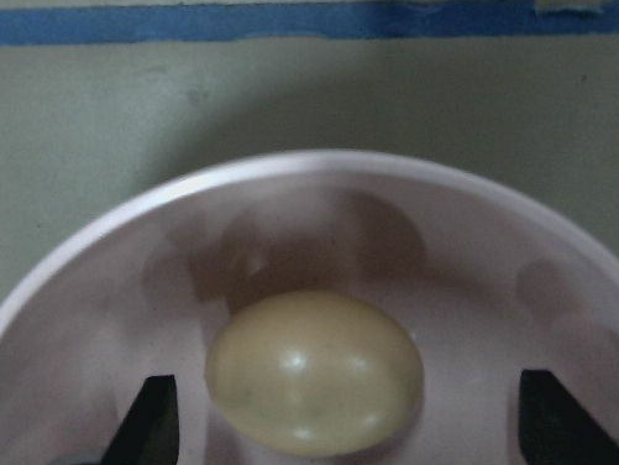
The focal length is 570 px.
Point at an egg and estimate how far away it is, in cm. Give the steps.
Location: (314, 374)
Edges: (205, 374), (423, 374)
Apparent span = 423 - 205 = 218 px
Physical span ≈ 5.7 cm
Distance = focal length × physical span / apparent span = 570 × 5.7 / 218 = 14.9 cm
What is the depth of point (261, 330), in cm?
14.6
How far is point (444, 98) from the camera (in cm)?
16.3
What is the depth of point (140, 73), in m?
0.160
